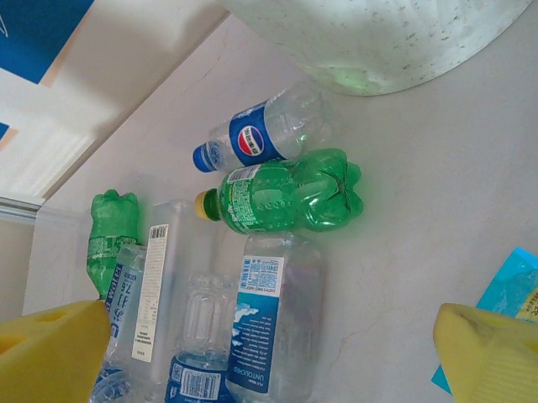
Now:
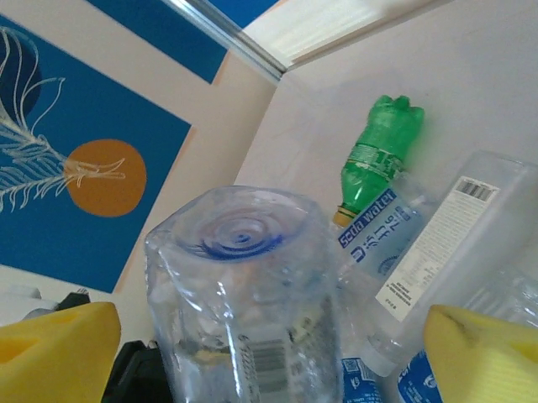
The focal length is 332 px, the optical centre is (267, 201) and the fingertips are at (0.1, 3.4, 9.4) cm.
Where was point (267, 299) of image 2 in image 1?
out of view
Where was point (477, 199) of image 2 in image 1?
[160, 238]
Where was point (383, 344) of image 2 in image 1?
[155, 392]
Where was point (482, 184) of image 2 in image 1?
[160, 226]
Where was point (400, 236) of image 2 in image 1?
[135, 294]
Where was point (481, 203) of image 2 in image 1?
[163, 239]
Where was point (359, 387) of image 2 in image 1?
out of view
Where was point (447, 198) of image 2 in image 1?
[148, 247]
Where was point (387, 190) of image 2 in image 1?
[116, 264]
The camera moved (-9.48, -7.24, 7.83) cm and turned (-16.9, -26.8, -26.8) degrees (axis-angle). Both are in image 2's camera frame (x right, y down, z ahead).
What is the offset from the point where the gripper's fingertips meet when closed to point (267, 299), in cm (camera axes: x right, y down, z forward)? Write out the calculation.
Match in image 1: out of view, so can't triangulate
Estimated depth ≈ 8.9 cm
Right of the camera = (x − centre x) × depth ÷ focal length = (267 − 267) × 8.9 ÷ 332 = 0.0 cm
Down from the camera = (y − centre y) × depth ÷ focal length = (299 − 201) × 8.9 ÷ 332 = 2.6 cm
Offset = (right, down, depth) − fingertips = (0.0, 2.6, 8.9) − (0.1, 3.4, 9.4) = (-0.1, -0.8, -0.5) cm
Is that point where the fingertips would close? yes
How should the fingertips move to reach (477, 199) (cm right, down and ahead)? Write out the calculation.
Match in image 1: (160, 238)
Lens distortion: small
With the camera's turn undone = (160, 238) rotated by (16.9, 26.8, 26.8) degrees = (332, 126)
Shift in x = 332 − 477 = -145 px
Pixels from centre = 332 − 267 = 65 px
Depth = (focal length × move right − pixels from centre × move ahead) ÷ shift = (332 × (-9.48) − 65 × 7.83) ÷ (-145) = (-3147.36 − 508.95) ÷ (-145) = -3656.31 ÷ (-145) = 25.2 cm
Right of the camera ≈ 16.2 cm
Down from the camera ≈ -0.2 cm
Offset = (right, down, depth) − fingertips = (16.2, -0.2, 25.2) − (0.1, 3.4, 9.4) = (16.1, -3.6, 15.8) cm
Is that point where the fingertips would close? no
